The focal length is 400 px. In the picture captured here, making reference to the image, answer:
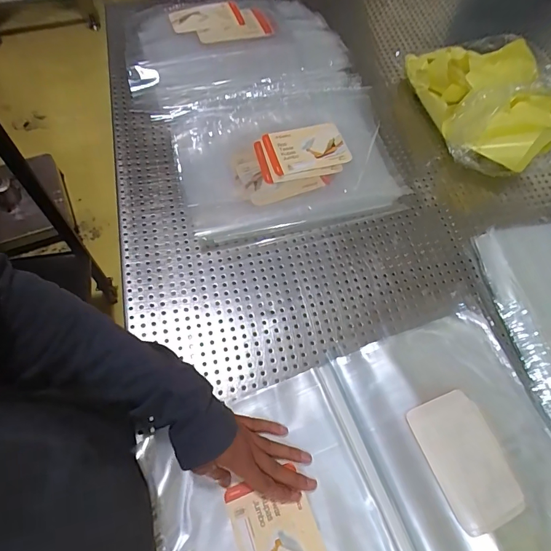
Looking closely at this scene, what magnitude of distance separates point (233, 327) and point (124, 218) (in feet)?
0.759

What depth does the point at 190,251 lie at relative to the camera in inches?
22.53

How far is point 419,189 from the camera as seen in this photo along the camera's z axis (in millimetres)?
647

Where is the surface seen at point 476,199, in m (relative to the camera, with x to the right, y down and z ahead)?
(0.331, -0.125, 0.661)

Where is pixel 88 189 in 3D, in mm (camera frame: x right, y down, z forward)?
(-723, -332, 1556)

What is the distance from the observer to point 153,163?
2.067 ft

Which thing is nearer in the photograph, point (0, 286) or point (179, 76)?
point (0, 286)

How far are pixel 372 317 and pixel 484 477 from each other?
22.0 centimetres

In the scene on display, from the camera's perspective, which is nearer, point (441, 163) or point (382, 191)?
point (382, 191)

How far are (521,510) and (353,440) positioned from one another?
186 millimetres

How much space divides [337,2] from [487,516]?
91.9 cm

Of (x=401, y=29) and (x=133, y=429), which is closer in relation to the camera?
(x=133, y=429)

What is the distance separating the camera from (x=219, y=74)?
0.653 m

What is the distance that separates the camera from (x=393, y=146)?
687 millimetres

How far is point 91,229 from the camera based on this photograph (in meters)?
1.489

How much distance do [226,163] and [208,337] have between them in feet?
0.881

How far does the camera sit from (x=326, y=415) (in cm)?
47.8

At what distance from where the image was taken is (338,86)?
683 mm

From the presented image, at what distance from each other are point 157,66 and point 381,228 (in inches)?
17.17

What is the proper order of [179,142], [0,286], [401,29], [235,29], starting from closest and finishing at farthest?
[0,286] < [179,142] < [235,29] < [401,29]

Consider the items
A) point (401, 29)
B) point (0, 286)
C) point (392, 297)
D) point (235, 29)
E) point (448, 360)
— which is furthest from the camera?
point (401, 29)

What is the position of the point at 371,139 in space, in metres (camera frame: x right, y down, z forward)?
(0.157, -0.224, 0.661)

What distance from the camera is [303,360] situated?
1.706ft
